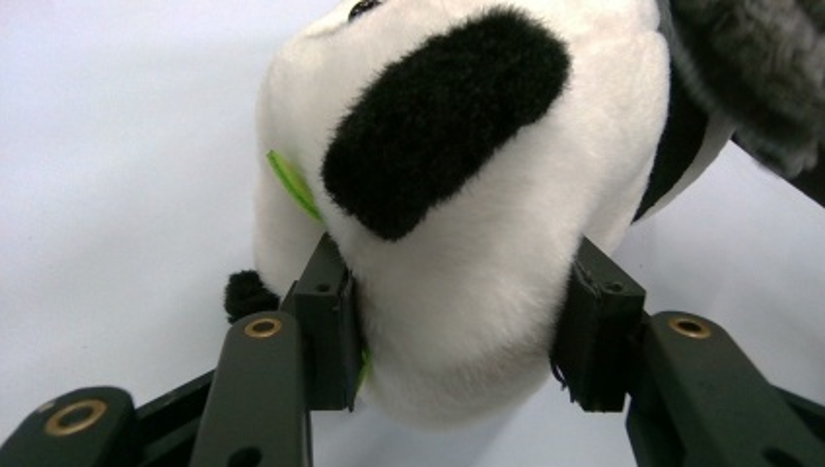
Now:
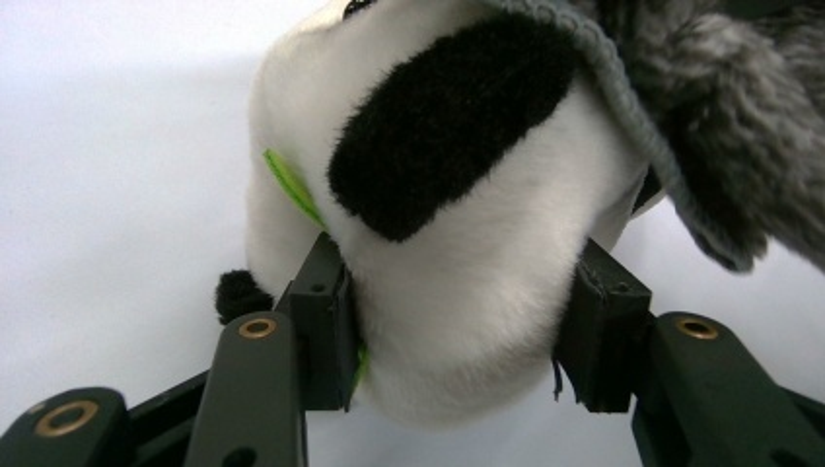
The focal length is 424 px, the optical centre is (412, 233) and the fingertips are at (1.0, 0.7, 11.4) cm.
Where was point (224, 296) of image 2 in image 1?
[232, 296]
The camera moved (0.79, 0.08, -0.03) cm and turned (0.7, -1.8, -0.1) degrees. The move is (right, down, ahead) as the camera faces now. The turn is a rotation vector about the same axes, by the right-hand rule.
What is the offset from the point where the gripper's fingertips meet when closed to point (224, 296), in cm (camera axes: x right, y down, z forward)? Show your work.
In image 1: (232, 296)
Lens distortion: small
Corrected for the turn = (232, 296) rotated by (-0.7, 1.8, 0.1) degrees = (247, 300)
Parallax in x = 247 - 224 = 23 px
Pixels from centre = 247 - 412 = -165 px
Depth = (focal length * move right - pixels from centre * move ahead) / parallax = (424 * 0.79 - (-165) * (-0.03)) / 23 = (334.96 - 4.95) / 23 = 330.01 / 23 = 14.3 cm
Right of the camera = (x - centre x) * depth / focal length = (224 - 412) * 14.3 / 424 = -6.3 cm
Down from the camera = (y - centre y) * depth / focal length = (296 - 233) * 14.3 / 424 = 2.1 cm
Offset = (right, down, depth) - fingertips = (-6.3, 2.1, 14.3) - (1.0, 0.7, 11.4) = (-7.3, 1.4, 2.9) cm
Between the fingers? no
